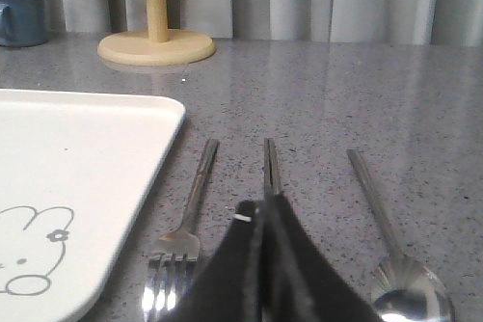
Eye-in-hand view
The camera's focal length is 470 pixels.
The vertical direction in the picture that takes the fork located at (182, 237) to the chopsticks located at (271, 165) is up.
Which way the spoon located at (399, 256) moves to reach the chopsticks located at (271, 165), left or right in the image: left.
The fork located at (182, 237) sits, compared with the spoon located at (399, 256), to the left in the photo.
In image terms, the vertical direction the spoon located at (399, 256) must move to reach the chopsticks located at (271, 165) is up.
